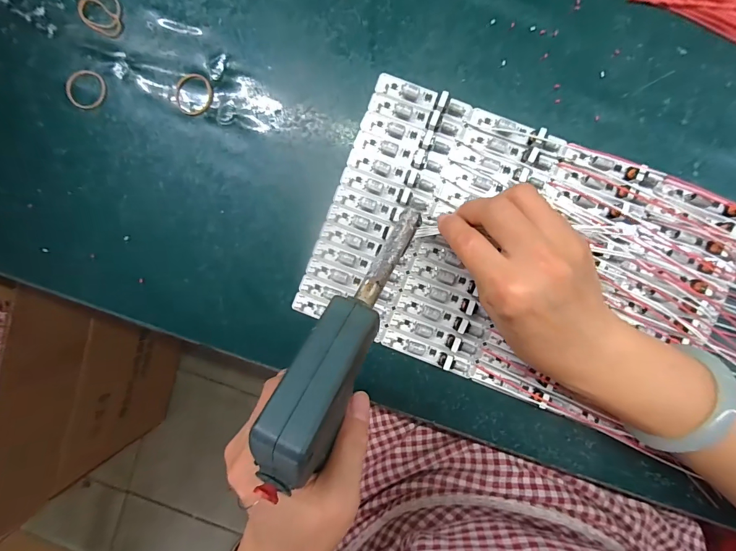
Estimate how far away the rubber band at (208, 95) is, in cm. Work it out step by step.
Opposite edges: (194, 73), (194, 116)
Real size: about 3.4 cm
Apparent size = 116 - 73 = 43 px
Focal length: about 370 px
Distance from the camera = focal length * real size / apparent size = 370 * 3.4 / 43 = 29.3 cm
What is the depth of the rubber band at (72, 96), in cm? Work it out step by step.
Opposite edges: (65, 90), (106, 90)
Real size: about 3.4 cm
Apparent size = 106 - 65 = 41 px
Distance from the camera = focal length * real size / apparent size = 370 * 3.4 / 41 = 30.7 cm
